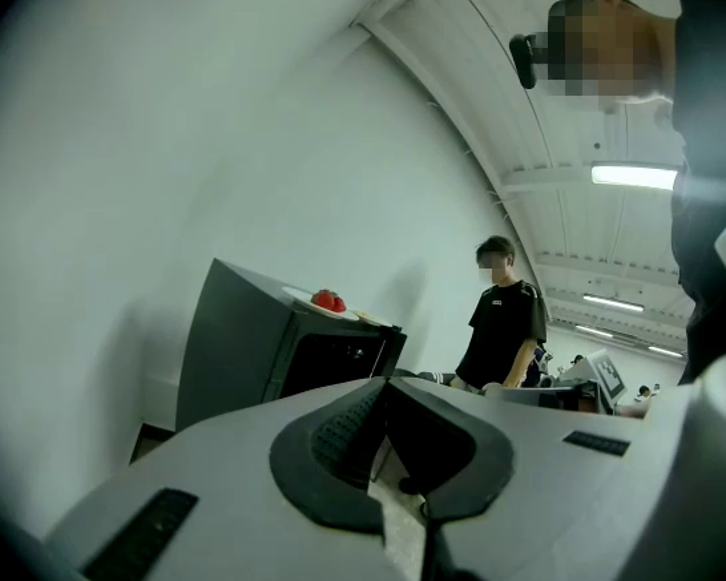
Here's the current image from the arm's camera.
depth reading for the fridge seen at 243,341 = 12.6 inches
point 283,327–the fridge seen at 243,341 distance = 4.1 inches
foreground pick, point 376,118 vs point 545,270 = point 376,118
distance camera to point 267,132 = 30.0 inches
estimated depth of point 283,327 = 11.0 inches
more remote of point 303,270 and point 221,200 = point 303,270
